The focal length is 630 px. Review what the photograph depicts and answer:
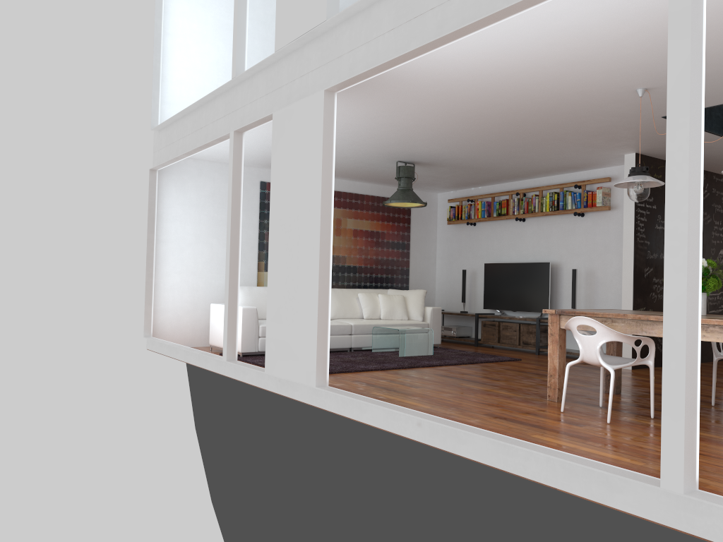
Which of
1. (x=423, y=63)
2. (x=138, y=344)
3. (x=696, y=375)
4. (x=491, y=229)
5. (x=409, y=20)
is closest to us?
(x=696, y=375)

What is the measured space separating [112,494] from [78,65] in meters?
5.65

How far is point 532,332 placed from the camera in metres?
8.70

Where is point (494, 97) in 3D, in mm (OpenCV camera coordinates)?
(1123, -1469, 5284)

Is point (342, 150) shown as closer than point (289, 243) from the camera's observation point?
No

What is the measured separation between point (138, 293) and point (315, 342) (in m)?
5.80

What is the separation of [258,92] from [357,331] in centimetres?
360

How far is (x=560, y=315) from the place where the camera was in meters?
5.00

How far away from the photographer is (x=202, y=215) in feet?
27.5

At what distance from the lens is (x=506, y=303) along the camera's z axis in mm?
9228

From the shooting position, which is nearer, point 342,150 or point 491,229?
point 342,150

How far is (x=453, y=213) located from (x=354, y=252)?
179cm

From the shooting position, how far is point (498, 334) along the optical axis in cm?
917

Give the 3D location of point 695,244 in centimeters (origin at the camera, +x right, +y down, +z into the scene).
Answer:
(123, -10, 231)

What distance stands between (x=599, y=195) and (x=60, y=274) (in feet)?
23.8

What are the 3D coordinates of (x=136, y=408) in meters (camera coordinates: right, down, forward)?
(-3.12, 1.92, 8.70)

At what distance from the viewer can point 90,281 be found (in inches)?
349

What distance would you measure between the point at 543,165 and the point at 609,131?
5.98 ft

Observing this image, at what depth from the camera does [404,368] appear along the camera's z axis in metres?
6.73

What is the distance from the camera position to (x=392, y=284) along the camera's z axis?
33.6ft

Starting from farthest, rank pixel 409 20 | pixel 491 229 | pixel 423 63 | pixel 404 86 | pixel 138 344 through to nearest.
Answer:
pixel 491 229
pixel 138 344
pixel 404 86
pixel 423 63
pixel 409 20

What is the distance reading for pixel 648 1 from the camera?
3.46 meters

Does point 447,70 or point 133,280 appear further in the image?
point 133,280
